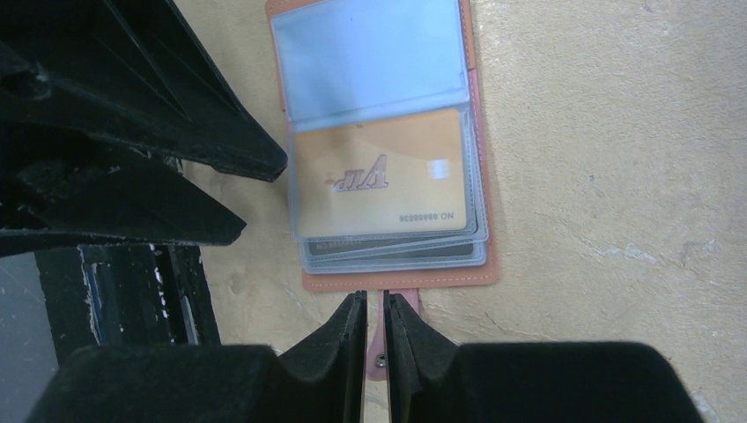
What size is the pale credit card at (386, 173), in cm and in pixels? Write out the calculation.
Actual size ≈ 8.4 cm
Edge pixels: (297, 179), (462, 169)
Apparent size = √((462 - 297)² + (179 - 169)²) = 165 px
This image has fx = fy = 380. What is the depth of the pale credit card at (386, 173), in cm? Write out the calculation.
Distance from the camera = focal length × actual size / apparent size = 380 × 8.4 / 165 = 19.3 cm
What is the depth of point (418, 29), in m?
0.18
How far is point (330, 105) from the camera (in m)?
0.20
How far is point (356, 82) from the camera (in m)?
0.19
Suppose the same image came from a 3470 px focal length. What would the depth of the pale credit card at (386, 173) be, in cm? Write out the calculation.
Distance from the camera = focal length × actual size / apparent size = 3470 × 8.4 / 165 = 176.7 cm
